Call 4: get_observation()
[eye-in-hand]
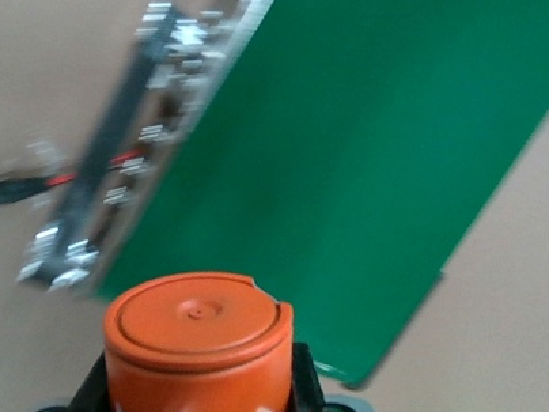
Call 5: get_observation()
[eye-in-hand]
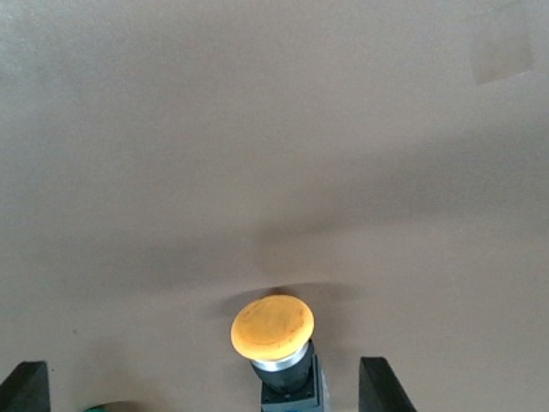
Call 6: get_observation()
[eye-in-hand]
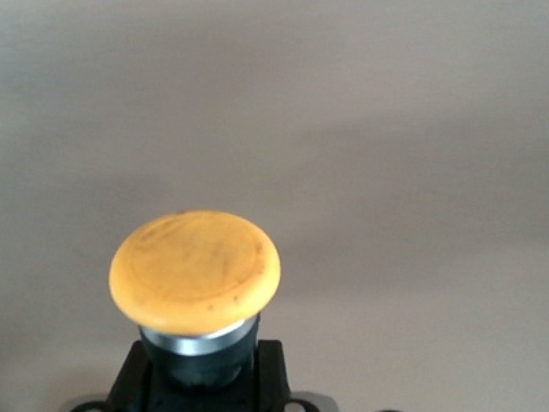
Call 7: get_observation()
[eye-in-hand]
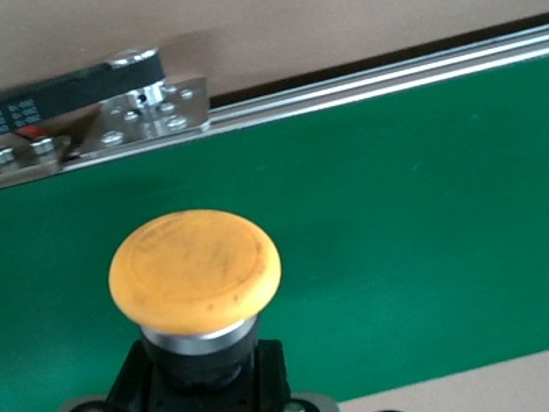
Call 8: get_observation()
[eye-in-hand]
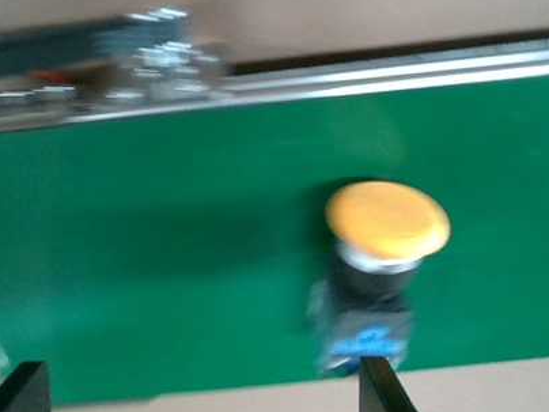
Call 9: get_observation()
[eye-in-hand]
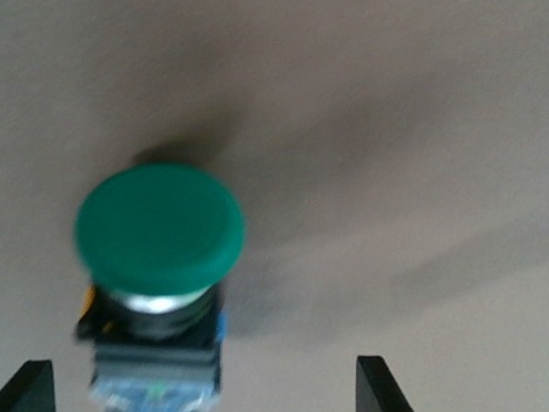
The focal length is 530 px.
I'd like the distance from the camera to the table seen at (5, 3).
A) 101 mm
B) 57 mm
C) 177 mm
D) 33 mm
A
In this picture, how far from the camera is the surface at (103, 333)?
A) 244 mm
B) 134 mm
B
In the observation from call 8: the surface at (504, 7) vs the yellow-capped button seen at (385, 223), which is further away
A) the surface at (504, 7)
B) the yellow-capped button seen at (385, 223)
A
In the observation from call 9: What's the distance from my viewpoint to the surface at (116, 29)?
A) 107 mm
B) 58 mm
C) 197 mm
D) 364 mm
A
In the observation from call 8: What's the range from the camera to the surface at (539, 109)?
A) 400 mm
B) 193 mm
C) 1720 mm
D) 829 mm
B
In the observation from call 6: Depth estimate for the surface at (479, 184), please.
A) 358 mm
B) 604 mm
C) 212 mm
C
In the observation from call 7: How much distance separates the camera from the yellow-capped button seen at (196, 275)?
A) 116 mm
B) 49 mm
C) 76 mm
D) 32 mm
A
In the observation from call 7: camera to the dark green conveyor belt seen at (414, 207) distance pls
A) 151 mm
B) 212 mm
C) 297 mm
B
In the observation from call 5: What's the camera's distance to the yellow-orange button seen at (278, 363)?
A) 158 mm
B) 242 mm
B
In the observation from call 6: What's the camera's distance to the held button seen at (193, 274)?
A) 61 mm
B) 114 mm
B
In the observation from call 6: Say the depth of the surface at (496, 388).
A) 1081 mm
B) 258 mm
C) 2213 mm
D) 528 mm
B
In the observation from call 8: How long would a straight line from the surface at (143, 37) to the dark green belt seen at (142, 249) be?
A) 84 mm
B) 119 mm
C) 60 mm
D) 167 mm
A
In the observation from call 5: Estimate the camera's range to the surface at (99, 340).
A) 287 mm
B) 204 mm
A
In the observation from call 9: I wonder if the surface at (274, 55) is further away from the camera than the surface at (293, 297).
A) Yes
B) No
B
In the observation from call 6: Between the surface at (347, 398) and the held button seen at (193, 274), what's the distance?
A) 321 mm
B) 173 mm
B
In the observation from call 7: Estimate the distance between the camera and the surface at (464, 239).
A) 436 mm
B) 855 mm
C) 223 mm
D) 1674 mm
C
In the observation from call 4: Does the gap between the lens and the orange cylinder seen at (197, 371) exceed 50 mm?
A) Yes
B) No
A
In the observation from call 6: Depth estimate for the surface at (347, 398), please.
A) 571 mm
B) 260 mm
B
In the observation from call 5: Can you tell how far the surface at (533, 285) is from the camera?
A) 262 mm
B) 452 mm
A
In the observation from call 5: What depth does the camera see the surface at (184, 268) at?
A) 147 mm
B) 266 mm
B
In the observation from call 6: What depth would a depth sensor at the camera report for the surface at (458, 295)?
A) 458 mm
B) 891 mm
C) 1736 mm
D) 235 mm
D
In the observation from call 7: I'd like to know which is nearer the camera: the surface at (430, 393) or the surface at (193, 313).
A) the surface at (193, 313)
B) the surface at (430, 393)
A
